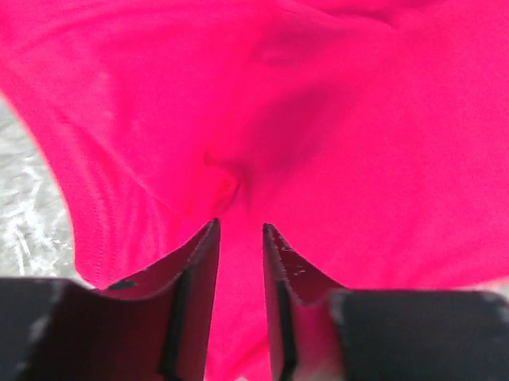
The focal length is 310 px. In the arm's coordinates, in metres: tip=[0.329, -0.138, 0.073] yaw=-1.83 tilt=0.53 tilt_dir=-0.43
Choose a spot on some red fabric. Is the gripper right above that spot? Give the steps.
Red fabric: pixel (342, 122)
Going straight down, the gripper lands at: (236, 188)
Gap right in the image ≈ 0.066 m
Gap up in the image ≈ 0.042 m
Image right, in the arm's axes = (cos(yaw), sin(yaw)) = (cos(-1.83), sin(-1.83)) = (-0.256, -0.967)
Image up, in the arm's axes = (-sin(yaw), cos(yaw)) = (0.967, -0.256)
Move = gap right · image right + gap up · image up = 0.066 · (-0.256, -0.967) + 0.042 · (0.967, -0.256) = (0.024, -0.075) m
Target = tip + move = (0.329, -0.138) + (0.024, -0.075) = (0.353, -0.213) m
Length of the move = √(0.024² + (-0.075)²) = 0.079 m
Lined up (within 0.02 m)? 0.079 ≥ 0.02, so no
